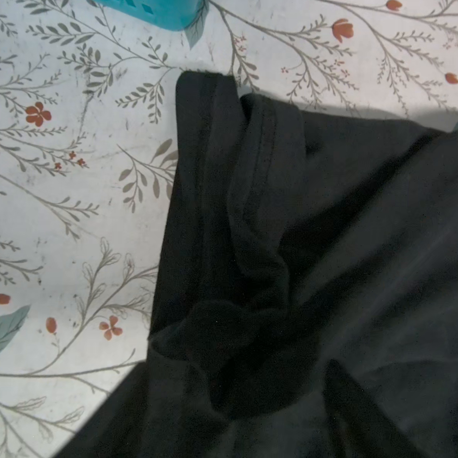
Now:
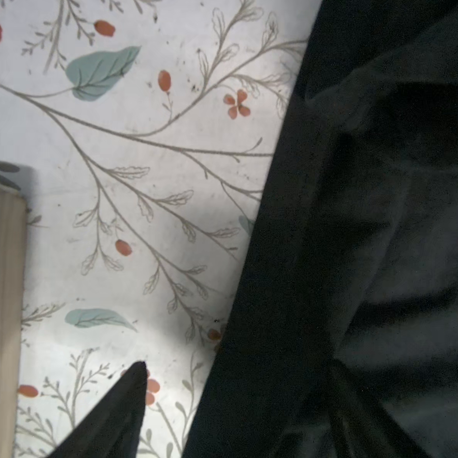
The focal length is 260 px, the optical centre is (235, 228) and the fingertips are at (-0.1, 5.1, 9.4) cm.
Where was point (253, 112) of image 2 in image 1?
[124, 330]
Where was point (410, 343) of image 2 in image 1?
out of view
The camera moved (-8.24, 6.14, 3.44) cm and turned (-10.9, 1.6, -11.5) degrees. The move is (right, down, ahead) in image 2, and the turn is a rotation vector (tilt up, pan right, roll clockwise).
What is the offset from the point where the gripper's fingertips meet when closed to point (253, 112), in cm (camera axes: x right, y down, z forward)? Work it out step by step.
Match in image 1: (124, 330)
Lens distortion: small
Without the rotation = (124, 330) rotated by (10.9, -1.6, 11.5) degrees = (108, 254)
Shift in x = 108 - 253 = -145 px
Pixels from centre = 108 - 235 = -127 px
Depth = (focal length * move right - pixels from centre * move ahead) / shift = (260 * (-8.24) - (-127) * 3.44) / (-145) = (-2142.4 - (-436.88)) / (-145) = -1705.52 / (-145) = 11.8 cm
Right of the camera: about 0.8 cm
Down from the camera: about -4.9 cm
Offset = (right, down, depth) - fingertips = (0.8, -4.9, 11.8) - (-0.1, 5.1, 9.4) = (0.9, -10.0, 2.4) cm
Between the fingers? no
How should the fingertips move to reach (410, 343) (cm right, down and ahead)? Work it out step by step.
Match in image 1: out of view, so can't triangulate
Estimated depth: about 11.5 cm
Right of the camera: about 7.8 cm
Down from the camera: about 4.8 cm
Offset = (right, down, depth) - fingertips = (7.8, 4.8, 11.5) - (-0.1, 5.1, 9.4) = (7.9, -0.3, 2.1) cm
Between the fingers? no
